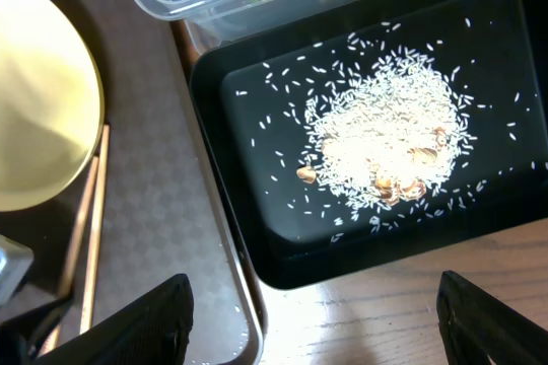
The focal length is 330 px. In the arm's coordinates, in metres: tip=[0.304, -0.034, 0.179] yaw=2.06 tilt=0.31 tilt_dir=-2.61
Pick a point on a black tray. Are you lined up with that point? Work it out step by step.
Black tray: at (522, 41)
Spot straight below the gripper: (312, 195)
Error right in the image ≈ 0.167 m
Error up in the image ≈ 0.128 m
Image right, in the arm's axes = (cos(yaw), sin(yaw)) = (cos(2.06), sin(2.06)) = (-0.470, 0.883)
Image up, in the arm's axes = (-sin(yaw), cos(yaw)) = (-0.883, -0.470)
Move = error right · image right + error up · image up = 0.167 · (-0.470, 0.883) + 0.128 · (-0.883, -0.470) = (-0.192, 0.087) m
Target = tip + move = (0.304, -0.034) + (-0.192, 0.087) = (0.112, 0.053) m
Distance to move = √((-0.192)² + 0.087²) = 0.211 m
Lined up (within 0.02 m)? 0.211 ≥ 0.02, so no
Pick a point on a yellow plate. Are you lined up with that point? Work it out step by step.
Yellow plate: at (44, 85)
Spot straight below the gripper: (312, 195)
Error right in the image ≈ -0.222 m
Error up in the image ≈ 0.090 m
Image right, in the arm's axes = (cos(yaw), sin(yaw)) = (cos(2.06), sin(2.06)) = (-0.470, 0.883)
Image up, in the arm's axes = (-sin(yaw), cos(yaw)) = (-0.883, -0.470)
Move = error right · image right + error up · image up = -0.222 · (-0.470, 0.883) + 0.090 · (-0.883, -0.470) = (0.025, -0.238) m
Target = tip + move = (0.304, -0.034) + (0.025, -0.238) = (0.329, -0.272) m
Distance to move = √(0.025² + (-0.238)²) = 0.239 m
Lined up (within 0.02 m)? 0.239 ≥ 0.02, so no
